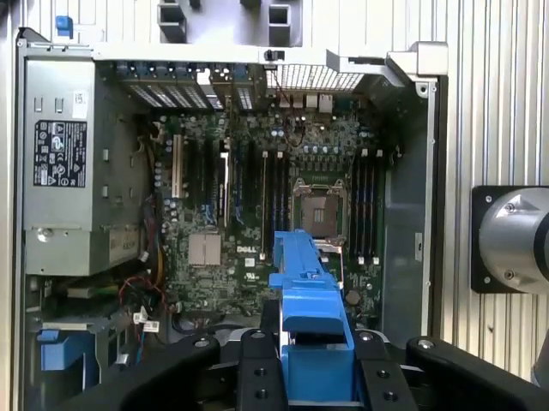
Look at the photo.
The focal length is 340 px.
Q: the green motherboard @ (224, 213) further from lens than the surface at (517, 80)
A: Nope
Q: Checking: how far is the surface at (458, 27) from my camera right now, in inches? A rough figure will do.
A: ~20 inches
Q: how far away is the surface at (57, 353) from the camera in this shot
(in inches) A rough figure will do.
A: ~13 inches
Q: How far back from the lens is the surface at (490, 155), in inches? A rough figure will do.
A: ~20 inches
